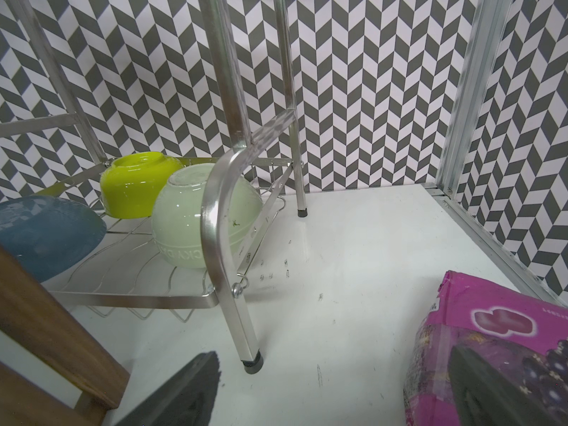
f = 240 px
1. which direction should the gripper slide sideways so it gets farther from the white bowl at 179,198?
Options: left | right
right
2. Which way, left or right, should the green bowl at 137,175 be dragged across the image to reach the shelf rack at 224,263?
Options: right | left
right
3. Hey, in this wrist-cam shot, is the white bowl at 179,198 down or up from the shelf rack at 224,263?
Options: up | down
up
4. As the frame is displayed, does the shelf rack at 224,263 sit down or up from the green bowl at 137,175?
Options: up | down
down
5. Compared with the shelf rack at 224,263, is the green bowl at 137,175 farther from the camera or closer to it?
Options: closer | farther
farther
